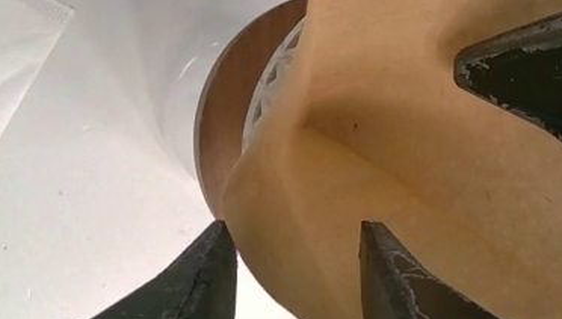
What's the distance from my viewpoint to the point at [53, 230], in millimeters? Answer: The camera is 331mm from the point at [53, 230].
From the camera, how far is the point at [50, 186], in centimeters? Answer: It's about 32.9cm away.
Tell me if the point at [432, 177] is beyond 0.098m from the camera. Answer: yes
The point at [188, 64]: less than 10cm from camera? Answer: no
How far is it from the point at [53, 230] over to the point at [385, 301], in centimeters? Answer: Straight line: 26.8cm.
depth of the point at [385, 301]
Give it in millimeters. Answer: About 98mm.
